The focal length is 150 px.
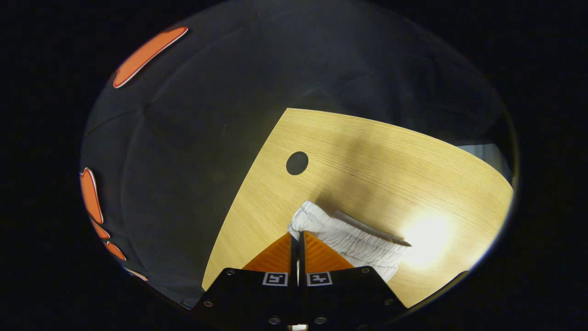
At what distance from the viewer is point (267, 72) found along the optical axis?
0.27 metres

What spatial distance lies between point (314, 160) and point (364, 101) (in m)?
0.27

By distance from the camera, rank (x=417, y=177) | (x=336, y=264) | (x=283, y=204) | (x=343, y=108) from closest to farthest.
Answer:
(x=336, y=264) → (x=417, y=177) → (x=283, y=204) → (x=343, y=108)

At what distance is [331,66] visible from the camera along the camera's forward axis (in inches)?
15.27

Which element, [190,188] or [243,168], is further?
[243,168]

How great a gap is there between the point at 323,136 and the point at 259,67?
229 mm

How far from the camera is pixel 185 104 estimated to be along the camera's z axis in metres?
0.18

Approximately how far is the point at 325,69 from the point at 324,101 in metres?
0.14

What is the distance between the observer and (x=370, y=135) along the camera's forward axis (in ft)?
0.72

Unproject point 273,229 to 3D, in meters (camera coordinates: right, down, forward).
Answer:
(-0.044, 0.138, 0.272)

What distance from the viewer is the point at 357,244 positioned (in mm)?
149

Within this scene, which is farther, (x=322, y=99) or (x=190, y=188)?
(x=322, y=99)

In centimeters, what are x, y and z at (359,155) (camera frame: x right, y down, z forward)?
(10.5, -2.5, 22.2)

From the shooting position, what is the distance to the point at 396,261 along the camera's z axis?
11.3cm

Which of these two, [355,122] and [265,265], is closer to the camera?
[265,265]

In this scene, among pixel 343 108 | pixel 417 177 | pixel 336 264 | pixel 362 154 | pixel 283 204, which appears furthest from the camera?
pixel 343 108

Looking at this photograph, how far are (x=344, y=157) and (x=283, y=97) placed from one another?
251 millimetres

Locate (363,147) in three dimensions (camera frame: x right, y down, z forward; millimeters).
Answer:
(113, -40, 223)

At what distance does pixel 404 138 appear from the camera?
18.1 cm

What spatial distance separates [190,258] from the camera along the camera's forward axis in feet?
1.13

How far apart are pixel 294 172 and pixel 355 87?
36.9cm

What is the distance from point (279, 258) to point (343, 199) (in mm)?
154

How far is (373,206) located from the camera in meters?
0.18
